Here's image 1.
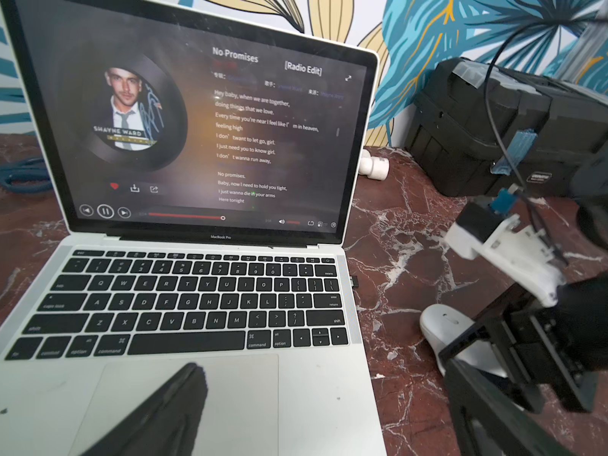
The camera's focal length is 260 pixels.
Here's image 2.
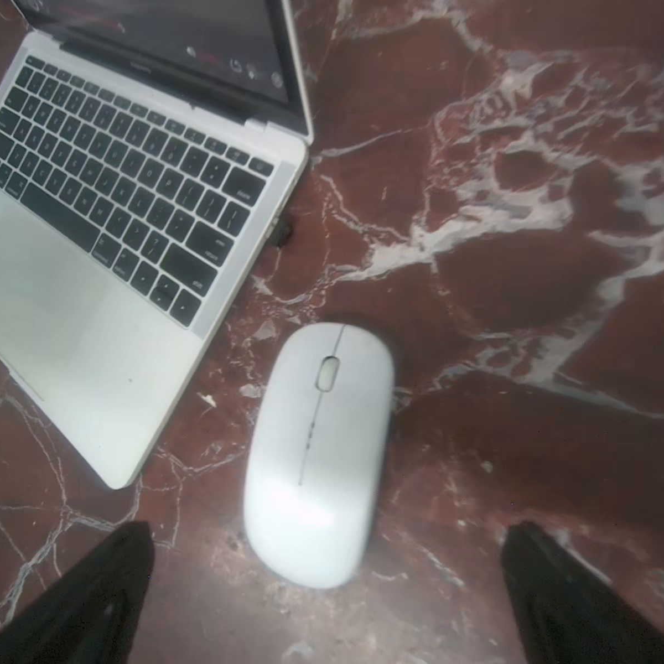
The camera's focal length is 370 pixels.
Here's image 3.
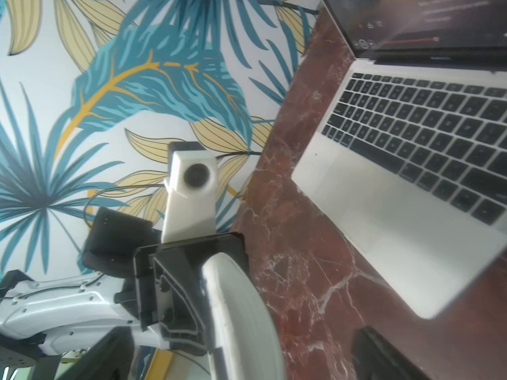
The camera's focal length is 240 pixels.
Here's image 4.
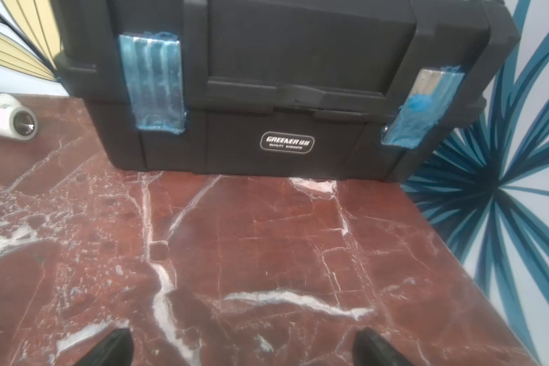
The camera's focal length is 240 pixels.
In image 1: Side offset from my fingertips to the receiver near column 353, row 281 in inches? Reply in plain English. 1.4 inches right, more or less.
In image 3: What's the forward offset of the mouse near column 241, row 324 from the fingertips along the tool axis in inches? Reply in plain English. Looks like 0.7 inches.
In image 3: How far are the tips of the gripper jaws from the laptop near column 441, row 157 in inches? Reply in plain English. Around 10.6 inches to the laptop near column 441, row 157.
